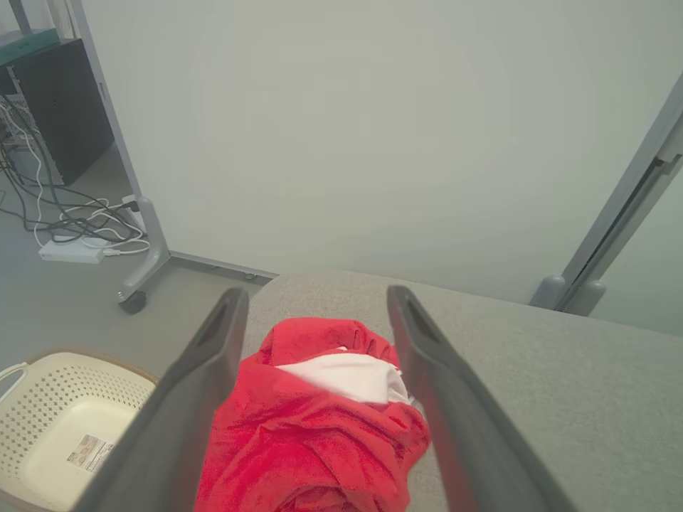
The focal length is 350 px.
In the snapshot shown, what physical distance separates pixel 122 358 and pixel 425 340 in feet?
2.808

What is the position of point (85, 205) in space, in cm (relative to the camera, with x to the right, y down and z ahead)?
(-85.6, -16.9, 112.2)

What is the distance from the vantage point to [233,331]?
0.285ft

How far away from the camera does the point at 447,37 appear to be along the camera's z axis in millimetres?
514

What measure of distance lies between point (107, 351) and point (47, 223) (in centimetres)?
62.6

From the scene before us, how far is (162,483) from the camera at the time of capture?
0.054m

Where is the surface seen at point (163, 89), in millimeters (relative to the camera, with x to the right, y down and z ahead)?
(-335, -314, 650)

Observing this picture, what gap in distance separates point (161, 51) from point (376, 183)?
17.75 inches

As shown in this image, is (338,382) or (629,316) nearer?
(338,382)

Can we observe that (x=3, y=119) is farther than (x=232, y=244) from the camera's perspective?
Yes

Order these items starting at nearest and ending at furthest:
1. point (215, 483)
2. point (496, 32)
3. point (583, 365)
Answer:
point (215, 483), point (583, 365), point (496, 32)

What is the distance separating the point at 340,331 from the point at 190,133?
0.599m

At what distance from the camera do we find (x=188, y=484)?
6.2 cm

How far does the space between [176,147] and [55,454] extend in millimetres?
633

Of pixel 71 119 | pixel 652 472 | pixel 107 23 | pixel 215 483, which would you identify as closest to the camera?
pixel 215 483

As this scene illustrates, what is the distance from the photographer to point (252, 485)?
0.713 ft

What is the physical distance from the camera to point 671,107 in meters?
0.507

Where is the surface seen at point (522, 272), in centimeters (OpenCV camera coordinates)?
(36.7, 3.3, 72.0)

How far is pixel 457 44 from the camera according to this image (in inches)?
20.29

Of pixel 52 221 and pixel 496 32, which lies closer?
pixel 496 32

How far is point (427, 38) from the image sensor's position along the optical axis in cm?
52.0

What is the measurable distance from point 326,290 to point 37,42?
1441 mm

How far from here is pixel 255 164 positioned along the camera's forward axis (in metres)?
0.707
